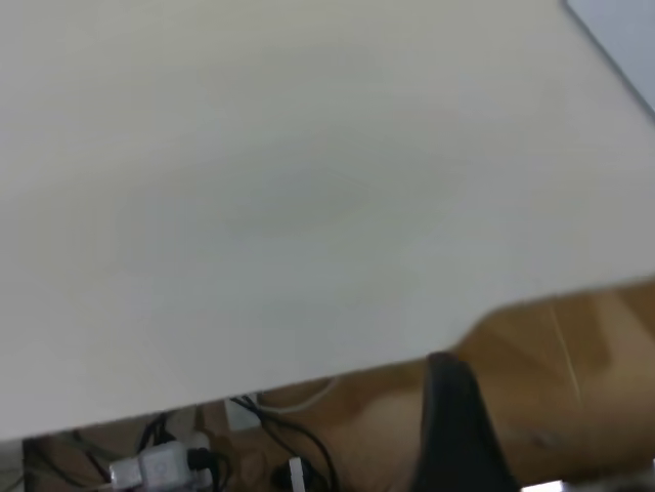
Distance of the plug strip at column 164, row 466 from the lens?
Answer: About 103.6 centimetres
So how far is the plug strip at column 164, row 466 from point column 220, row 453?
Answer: About 21.2 centimetres
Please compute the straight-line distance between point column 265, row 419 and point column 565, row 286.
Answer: About 90.4 centimetres
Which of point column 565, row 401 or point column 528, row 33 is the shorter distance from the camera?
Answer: Point column 528, row 33
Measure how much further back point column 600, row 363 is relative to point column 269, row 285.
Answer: About 82.2 centimetres
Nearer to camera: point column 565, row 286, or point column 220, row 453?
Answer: Point column 565, row 286
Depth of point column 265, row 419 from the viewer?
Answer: About 124.8 centimetres
